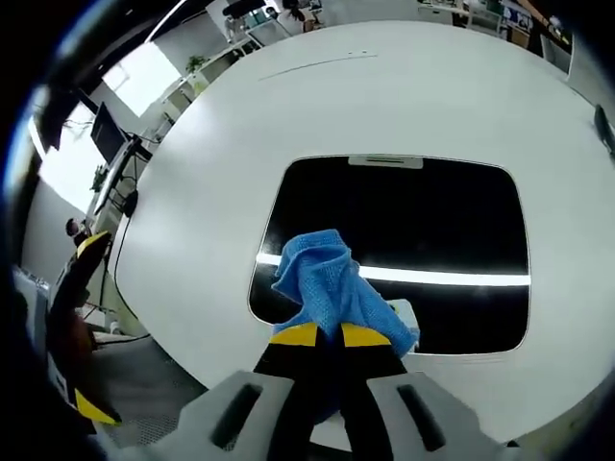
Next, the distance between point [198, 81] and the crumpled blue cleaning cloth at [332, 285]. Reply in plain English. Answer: Around 168.6 inches, point to point.
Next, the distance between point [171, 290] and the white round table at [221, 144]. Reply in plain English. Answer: Around 9.5 inches, point to point.
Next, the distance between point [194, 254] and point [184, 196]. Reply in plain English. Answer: Around 4.8 inches, point to point.
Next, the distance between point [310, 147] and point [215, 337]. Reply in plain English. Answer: Around 8.7 inches, point to point.
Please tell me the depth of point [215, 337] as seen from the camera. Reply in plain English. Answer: Around 6.3 inches.
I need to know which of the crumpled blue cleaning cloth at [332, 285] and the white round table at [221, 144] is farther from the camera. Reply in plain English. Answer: The white round table sits farther back.
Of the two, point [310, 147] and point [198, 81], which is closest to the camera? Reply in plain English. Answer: Point [310, 147].
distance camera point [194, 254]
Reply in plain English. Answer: The depth is 8.2 inches.
